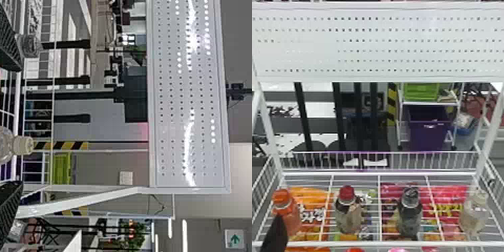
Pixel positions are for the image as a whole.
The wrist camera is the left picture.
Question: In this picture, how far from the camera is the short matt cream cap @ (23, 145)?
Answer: 35.9 centimetres

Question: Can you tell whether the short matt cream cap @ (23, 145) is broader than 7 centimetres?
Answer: no

